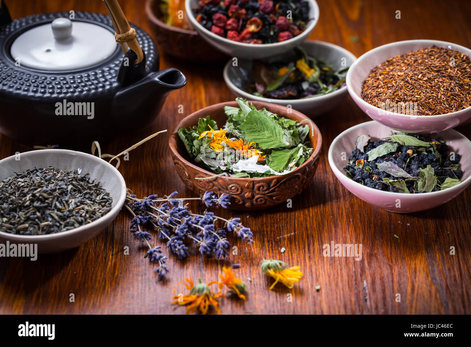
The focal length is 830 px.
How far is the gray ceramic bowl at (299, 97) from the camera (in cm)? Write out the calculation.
Endpoints: (226, 63), (345, 97)
Real size ≈ 12.4 cm
Size in pixels = √((345 - 226)² + (97 - 63)²) = 124 px
Depth = focal length × real size / size in pixels = 830 × 12.4 / 124 = 83.0 cm
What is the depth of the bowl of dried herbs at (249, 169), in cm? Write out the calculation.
Endpoints: (169, 145), (321, 145)
Real size ≈ 13.2 cm
Size in pixels = 321 - 169 = 152 px
Depth = focal length × real size / size in pixels = 830 × 13.2 / 152 = 72.1 cm
